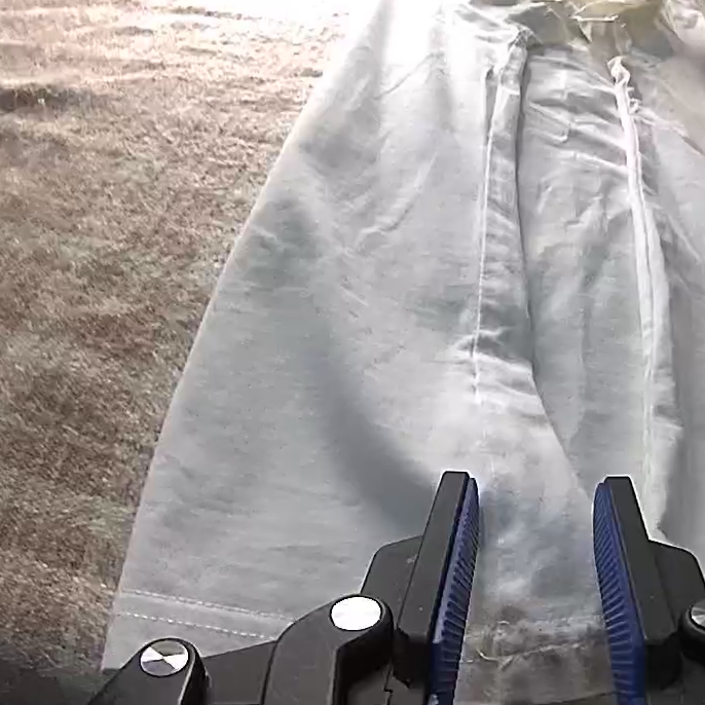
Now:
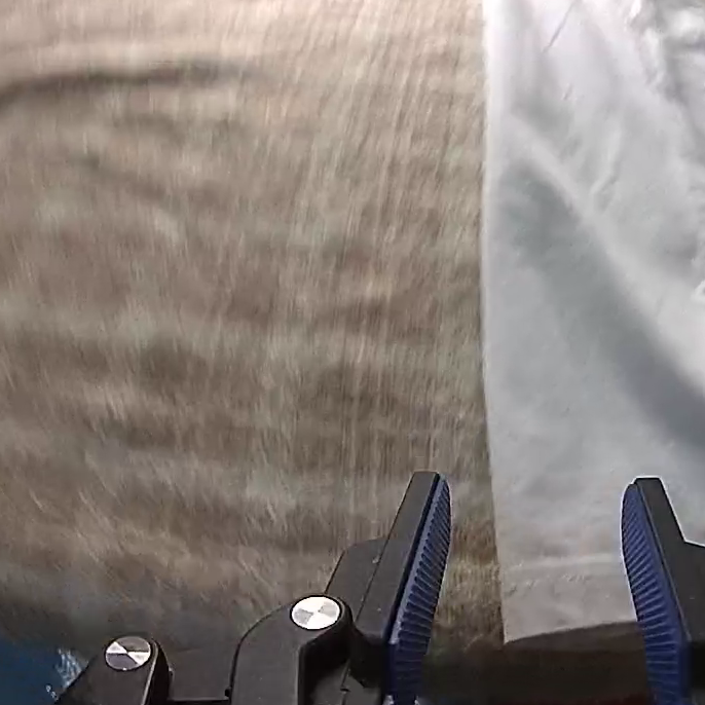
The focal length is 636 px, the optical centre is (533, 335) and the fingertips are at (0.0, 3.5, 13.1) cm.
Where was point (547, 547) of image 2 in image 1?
[159, 582]
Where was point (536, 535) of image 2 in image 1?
[153, 568]
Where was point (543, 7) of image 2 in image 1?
[396, 58]
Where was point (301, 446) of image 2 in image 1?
[3, 439]
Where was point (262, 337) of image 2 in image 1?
[8, 335]
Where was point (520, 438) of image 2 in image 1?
[173, 467]
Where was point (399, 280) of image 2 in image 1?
[138, 299]
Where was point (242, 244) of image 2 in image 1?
[25, 249]
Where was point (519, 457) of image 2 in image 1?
[165, 487]
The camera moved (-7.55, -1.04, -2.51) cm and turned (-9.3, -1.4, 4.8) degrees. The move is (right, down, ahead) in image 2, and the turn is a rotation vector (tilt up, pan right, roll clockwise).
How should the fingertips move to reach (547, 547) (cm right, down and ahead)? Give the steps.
In image 1: (159, 582)
Lens distortion: too large to triangulate
Estimated depth ~ 14.5 cm
Right of the camera ~ 0.3 cm
Down from the camera ~ 5.0 cm
From the fingertips = (right, down, depth) - fingertips = (0.3, 5.0, 14.5) - (0.0, 3.5, 13.1) = (0.3, 1.5, 1.4) cm
Between the fingers? no
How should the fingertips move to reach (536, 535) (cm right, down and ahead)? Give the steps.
In image 1: (153, 568)
Lens distortion: too large to triangulate
Estimated depth ~ 14.7 cm
Right of the camera ~ 0.1 cm
Down from the camera ~ 4.8 cm
From the fingertips = (right, down, depth) - fingertips = (0.1, 4.8, 14.7) - (0.0, 3.5, 13.1) = (0.1, 1.3, 1.6) cm
Between the fingers? maybe
